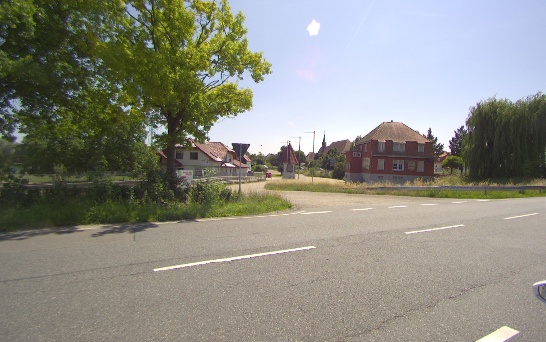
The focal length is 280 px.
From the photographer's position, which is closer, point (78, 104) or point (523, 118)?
point (78, 104)

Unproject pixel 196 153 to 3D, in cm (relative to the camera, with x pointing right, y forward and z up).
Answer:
(-1406, 5015, 334)

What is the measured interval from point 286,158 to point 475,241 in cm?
3823

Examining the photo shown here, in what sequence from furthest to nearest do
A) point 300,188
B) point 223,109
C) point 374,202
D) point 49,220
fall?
point 300,188 → point 223,109 → point 374,202 → point 49,220

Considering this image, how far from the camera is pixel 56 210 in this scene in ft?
24.6

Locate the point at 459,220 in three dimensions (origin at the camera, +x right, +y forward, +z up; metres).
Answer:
(5.94, 9.01, -1.45)

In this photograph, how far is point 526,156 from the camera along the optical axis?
139ft

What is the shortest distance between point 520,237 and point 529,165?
43232 millimetres

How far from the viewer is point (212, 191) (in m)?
11.5

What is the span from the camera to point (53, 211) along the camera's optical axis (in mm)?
7464

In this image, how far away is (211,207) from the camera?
9.67m

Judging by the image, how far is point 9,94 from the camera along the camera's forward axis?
997cm

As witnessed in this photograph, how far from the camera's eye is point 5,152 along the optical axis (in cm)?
1207

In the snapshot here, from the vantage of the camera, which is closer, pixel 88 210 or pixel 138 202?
pixel 88 210

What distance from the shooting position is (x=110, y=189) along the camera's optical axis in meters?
9.56

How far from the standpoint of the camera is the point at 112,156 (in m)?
33.3

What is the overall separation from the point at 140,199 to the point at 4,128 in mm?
9513

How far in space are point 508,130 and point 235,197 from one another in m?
46.8

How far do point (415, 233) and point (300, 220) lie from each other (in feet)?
10.1

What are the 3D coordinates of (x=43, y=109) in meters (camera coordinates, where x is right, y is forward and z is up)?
(-11.77, 14.22, 3.09)

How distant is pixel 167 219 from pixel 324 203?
744cm

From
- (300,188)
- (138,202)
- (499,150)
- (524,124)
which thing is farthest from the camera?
(499,150)
